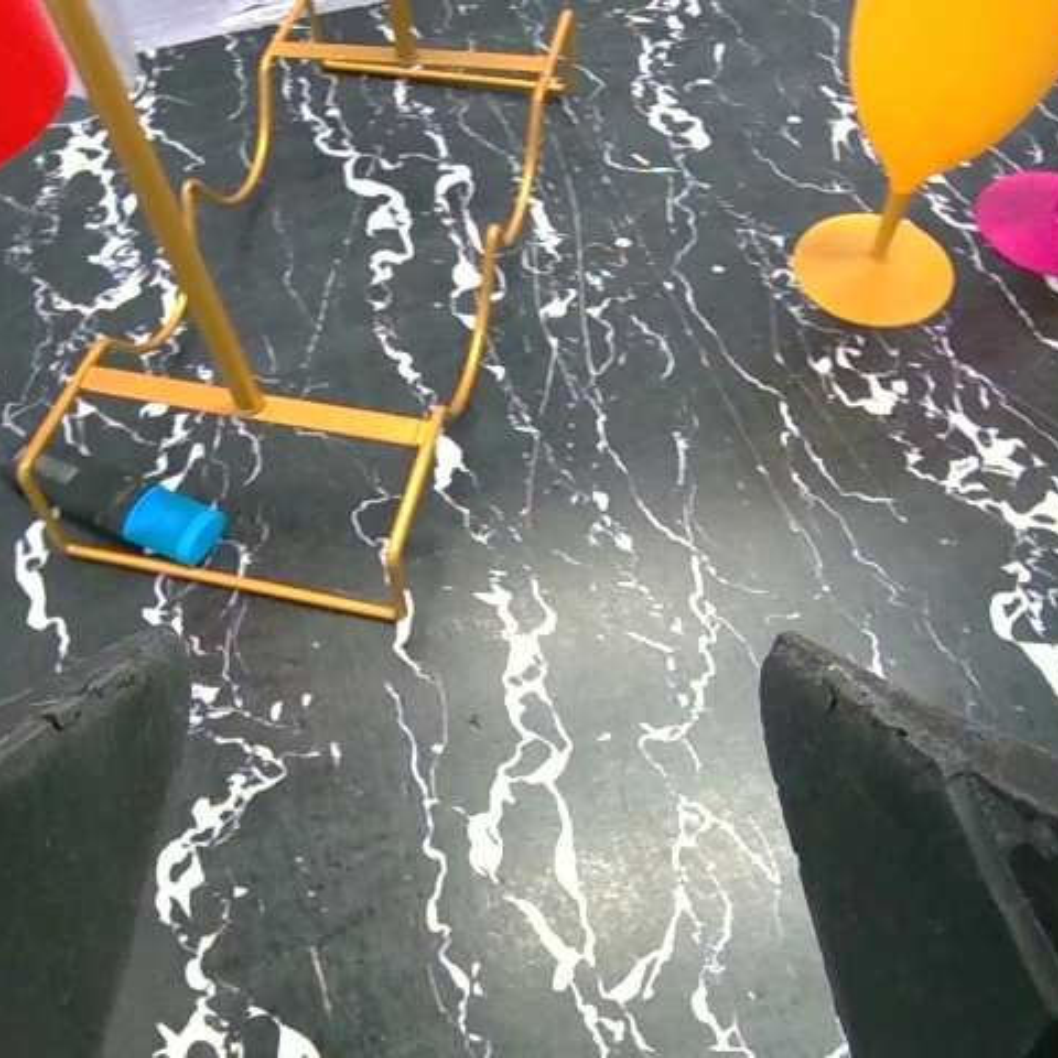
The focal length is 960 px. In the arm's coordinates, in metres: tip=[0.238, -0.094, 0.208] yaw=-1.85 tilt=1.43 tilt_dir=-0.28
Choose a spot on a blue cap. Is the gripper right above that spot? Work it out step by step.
Blue cap: at (170, 527)
Where the gripper would land: (503, 903)
Offset right in the image ≈ -0.132 m
Offset up in the image ≈ 0.141 m
Image right, in the arm's axes = (cos(yaw), sin(yaw)) = (cos(-1.85), sin(-1.85)) = (-0.276, -0.961)
Image up, in the arm's axes = (-sin(yaw), cos(yaw)) = (0.961, -0.276)
Move = offset right × image right + offset up × image up = -0.132 × (-0.276, -0.961) + 0.141 × (0.961, -0.276) = (0.172, 0.088) m
New position = tip + move = (0.238, -0.094) + (0.172, 0.088) = (0.410, -0.006) m
Distance to move = √(0.172² + 0.088²) = 0.193 m
Lined up (within 0.02 m)? 0.193 ≥ 0.02, so no
